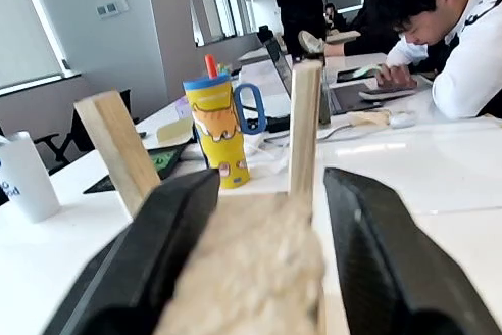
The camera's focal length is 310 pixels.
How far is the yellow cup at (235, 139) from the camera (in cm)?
58.8
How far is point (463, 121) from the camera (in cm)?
66.9
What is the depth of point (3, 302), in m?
0.42
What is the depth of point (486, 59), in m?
0.65
